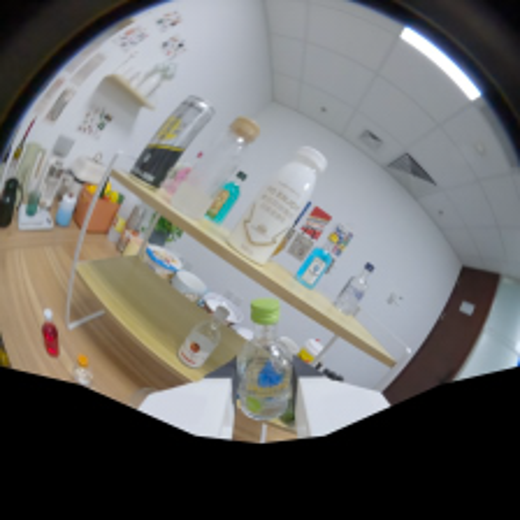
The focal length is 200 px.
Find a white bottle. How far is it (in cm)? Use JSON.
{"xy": [277, 207], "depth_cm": 20.5}
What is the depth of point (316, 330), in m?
2.07
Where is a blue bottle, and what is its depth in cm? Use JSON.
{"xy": [230, 191], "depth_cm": 32.1}
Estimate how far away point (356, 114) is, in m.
1.38
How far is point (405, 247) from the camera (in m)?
1.92
